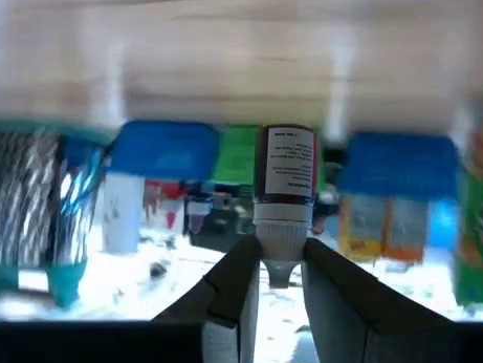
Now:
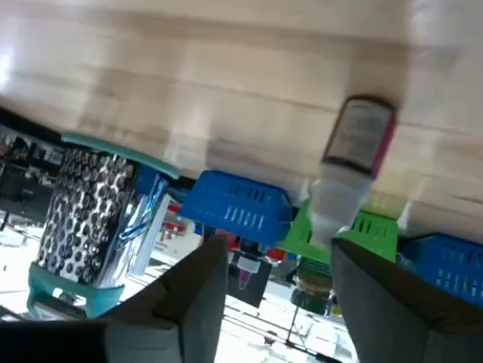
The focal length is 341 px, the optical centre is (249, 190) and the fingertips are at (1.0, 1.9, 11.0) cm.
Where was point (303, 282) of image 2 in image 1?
[246, 210]
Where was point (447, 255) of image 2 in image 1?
[370, 152]
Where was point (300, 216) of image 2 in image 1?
[227, 146]
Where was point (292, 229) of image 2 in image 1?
[223, 160]
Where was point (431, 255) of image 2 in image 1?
[355, 155]
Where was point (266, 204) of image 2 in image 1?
[193, 143]
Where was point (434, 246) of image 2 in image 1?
[358, 146]
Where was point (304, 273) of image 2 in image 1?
[244, 200]
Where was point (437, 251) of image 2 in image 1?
[360, 150]
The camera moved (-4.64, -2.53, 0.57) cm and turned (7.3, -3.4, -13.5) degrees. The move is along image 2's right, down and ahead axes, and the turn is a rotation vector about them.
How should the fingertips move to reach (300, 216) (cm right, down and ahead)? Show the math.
Match in image 1: (227, 146)
Lens distortion: small
Corrected for the turn = (227, 146) rotated by (-7.3, 3.4, 13.5) degrees = (253, 188)
Parallax in x = 253 − 300 = -47 px
Pixels from centre = 253 − 249 = 4 px
Depth = (focal length × move right − pixels from centre × move ahead) / parallax = (341 × (-4.64) − 4 × 0.57) / (-47) = (-1582.24 − 2.28) / (-47) = -1584.52 / (-47) = 33.7 cm
Right of the camera = (x − centre x) × depth / focal length = (300 − 249) × 33.7 / 341 = 5.0 cm
Down from the camera = (y − centre y) × depth / focal length = (216 − 190) × 33.7 / 341 = 2.6 cm
From the fingertips = (right, down, depth) − fingertips = (5.0, 2.6, 33.7) − (1.0, 1.9, 11.0) = (4.0, 0.7, 22.7) cm
Between the fingers? no
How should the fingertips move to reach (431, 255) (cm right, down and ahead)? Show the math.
Match in image 1: (355, 155)
Lens distortion: small
Corrected for the turn = (355, 155) rotated by (-7.3, 3.4, 13.5) degrees = (378, 227)
Parallax in x = 378 − 431 = -53 px
Pixels from centre = 378 − 249 = 129 px
Depth = (focal length × move right − pixels from centre × move ahead) / parallax = (341 × (-4.64) − 129 × 0.57) / (-53) = (-1582.24 − 73.53) / (-53) = -1655.77 / (-53) = 31.2 cm
Right of the camera ≈ 16.9 cm
Down from the camera ≈ 5.9 cm
From the fingertips = (right, down, depth) − fingertips = (16.9, 5.9, 31.2) − (1.0, 1.9, 11.0) = (15.9, 4.0, 20.2) cm
Between the fingers? no
